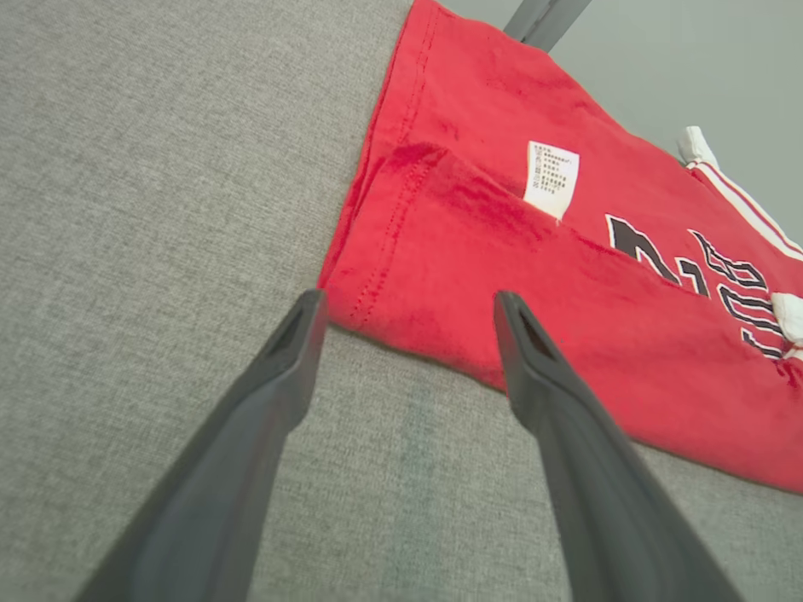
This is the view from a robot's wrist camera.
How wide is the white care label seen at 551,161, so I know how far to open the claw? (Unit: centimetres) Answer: 2.3 centimetres
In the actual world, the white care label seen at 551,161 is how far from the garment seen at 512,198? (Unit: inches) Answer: 1.1 inches
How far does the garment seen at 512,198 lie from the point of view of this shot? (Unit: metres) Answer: 0.179 metres
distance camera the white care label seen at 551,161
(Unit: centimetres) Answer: 18.6 centimetres
